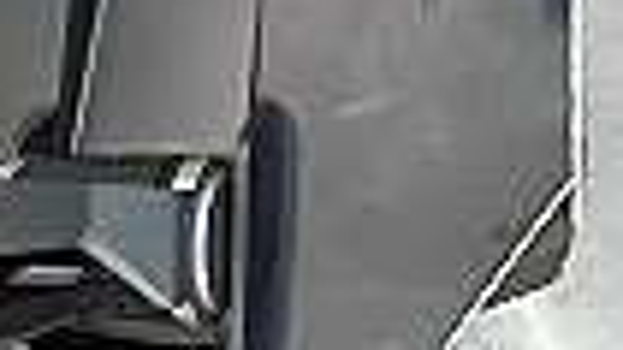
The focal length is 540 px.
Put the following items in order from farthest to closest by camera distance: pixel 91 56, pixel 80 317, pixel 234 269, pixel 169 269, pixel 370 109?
pixel 91 56 → pixel 370 109 → pixel 234 269 → pixel 169 269 → pixel 80 317

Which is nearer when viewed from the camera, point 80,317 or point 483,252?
point 80,317

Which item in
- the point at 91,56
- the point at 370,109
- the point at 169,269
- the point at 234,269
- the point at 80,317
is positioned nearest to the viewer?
the point at 80,317

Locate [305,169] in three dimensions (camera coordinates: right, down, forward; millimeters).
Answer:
(-5, -4, 409)

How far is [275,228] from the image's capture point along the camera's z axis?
399 millimetres

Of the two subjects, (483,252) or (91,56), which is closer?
(483,252)

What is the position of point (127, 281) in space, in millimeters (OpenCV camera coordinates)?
(-108, 63, 302)

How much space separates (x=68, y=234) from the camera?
0.819ft

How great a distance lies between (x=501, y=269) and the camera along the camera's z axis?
37.8 centimetres

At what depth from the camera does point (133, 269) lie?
29.8 cm

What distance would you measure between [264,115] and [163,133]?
0.367 feet

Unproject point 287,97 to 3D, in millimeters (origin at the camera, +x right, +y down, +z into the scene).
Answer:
(-19, -60, 423)

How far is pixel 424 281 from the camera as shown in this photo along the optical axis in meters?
0.384

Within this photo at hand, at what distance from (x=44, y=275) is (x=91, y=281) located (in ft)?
0.087

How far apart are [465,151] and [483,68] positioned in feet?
0.201

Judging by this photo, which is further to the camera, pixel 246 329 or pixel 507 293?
pixel 507 293

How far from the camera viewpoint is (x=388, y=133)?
0.407 metres

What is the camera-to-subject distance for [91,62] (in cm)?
51.0

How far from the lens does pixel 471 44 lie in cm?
41.0

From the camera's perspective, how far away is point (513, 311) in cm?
66.3

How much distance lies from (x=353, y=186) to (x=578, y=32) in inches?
7.19

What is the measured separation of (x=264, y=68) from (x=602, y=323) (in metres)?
0.497

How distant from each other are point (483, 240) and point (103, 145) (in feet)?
1.107
